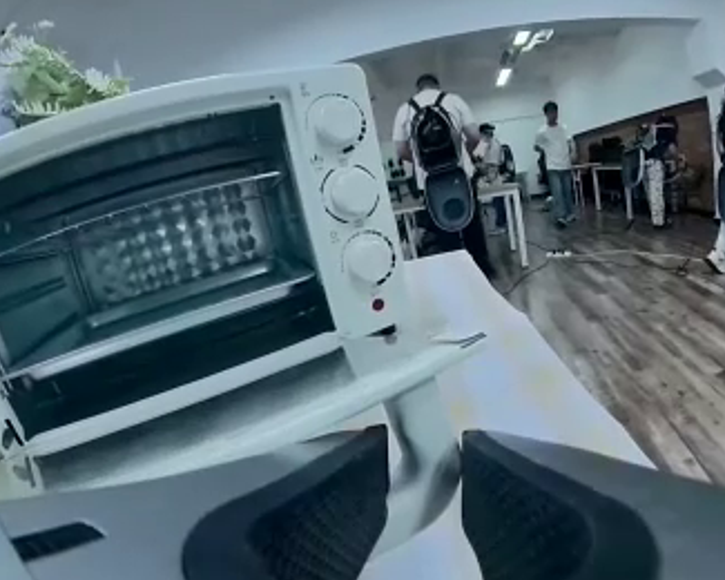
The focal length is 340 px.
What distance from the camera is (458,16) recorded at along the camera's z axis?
2.45m

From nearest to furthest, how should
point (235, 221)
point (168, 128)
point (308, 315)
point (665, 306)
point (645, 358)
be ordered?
1. point (168, 128)
2. point (308, 315)
3. point (235, 221)
4. point (645, 358)
5. point (665, 306)

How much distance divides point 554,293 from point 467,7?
269.7 centimetres

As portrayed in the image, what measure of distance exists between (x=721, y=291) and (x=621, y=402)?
142.1 cm

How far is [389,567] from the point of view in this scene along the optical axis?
13.4 cm

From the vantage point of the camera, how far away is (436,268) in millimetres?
583

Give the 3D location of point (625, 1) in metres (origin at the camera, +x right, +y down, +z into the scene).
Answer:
(2.419, -2.790, 1.941)

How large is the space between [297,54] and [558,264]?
321.9 centimetres

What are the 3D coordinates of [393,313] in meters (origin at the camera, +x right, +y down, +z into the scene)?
(0.031, 0.024, 0.334)

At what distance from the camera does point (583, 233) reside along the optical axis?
3403 millimetres

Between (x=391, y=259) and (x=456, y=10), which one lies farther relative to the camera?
(x=456, y=10)

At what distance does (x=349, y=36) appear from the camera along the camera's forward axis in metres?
2.74

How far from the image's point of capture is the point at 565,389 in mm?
209

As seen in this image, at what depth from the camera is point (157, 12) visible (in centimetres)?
284.7

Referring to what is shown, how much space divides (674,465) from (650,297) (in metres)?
1.41

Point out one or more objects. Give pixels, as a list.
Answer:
- oven (126,271)

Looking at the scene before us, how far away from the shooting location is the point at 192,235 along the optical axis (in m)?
0.46

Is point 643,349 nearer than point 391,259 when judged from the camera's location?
No
